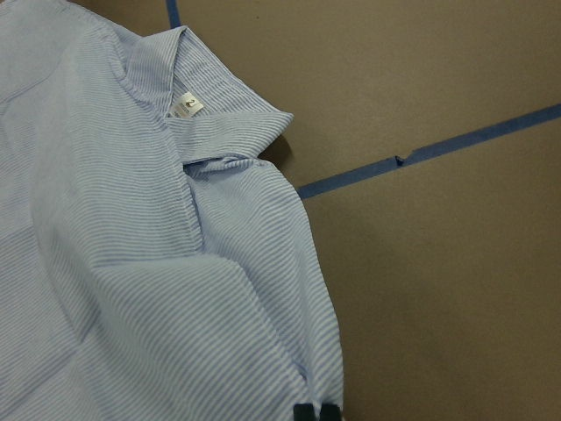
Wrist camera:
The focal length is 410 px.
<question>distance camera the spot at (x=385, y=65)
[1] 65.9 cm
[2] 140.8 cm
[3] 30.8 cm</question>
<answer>3</answer>
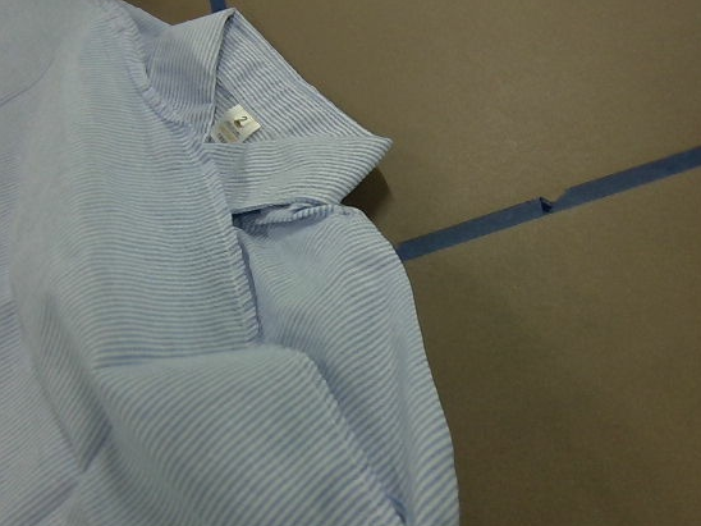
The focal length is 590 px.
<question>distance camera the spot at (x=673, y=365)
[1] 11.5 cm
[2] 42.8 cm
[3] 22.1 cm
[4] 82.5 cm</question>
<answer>3</answer>
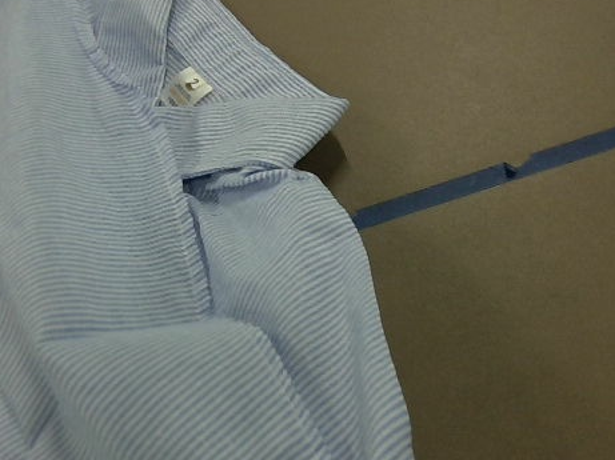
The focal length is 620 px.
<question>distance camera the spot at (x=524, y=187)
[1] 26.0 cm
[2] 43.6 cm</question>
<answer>1</answer>
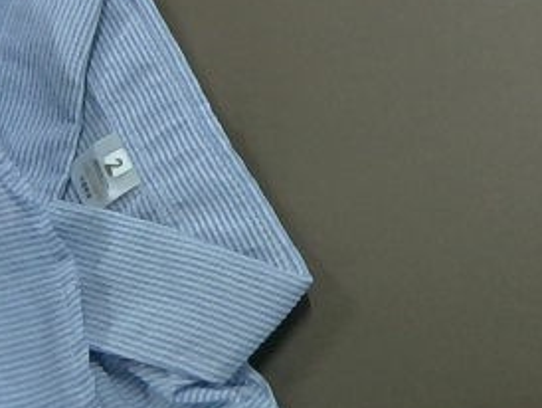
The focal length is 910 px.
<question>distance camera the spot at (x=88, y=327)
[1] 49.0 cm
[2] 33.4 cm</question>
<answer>2</answer>
